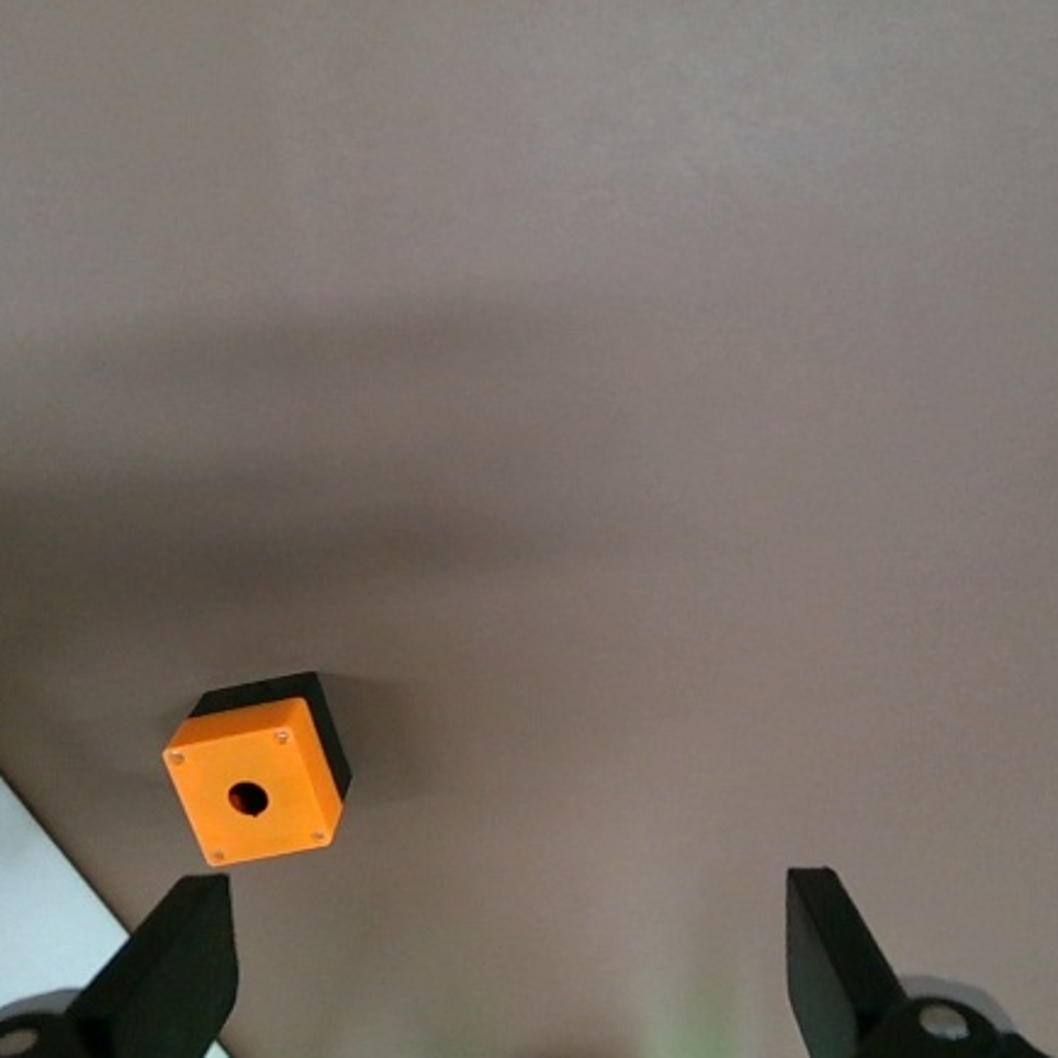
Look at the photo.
> How wide do my fingers need to spread to hold the orange box? Answer in centimetres.
9.3
